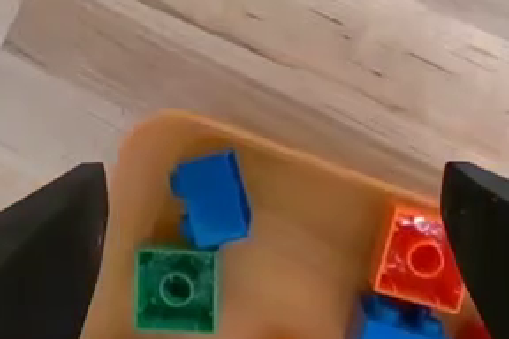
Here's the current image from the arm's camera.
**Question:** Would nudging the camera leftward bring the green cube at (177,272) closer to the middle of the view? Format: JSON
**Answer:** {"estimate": "yes"}

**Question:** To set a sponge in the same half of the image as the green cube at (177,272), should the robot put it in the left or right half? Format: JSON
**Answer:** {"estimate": "left"}

